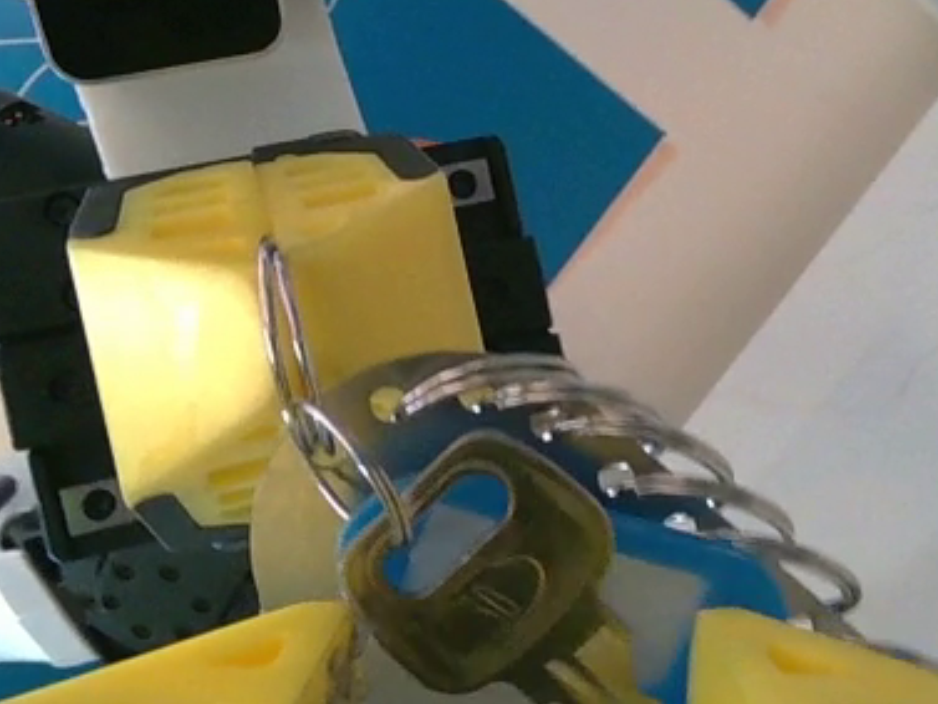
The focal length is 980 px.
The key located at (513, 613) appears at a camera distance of 96 mm.
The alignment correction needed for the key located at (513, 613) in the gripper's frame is 1 mm left and 2 mm up.
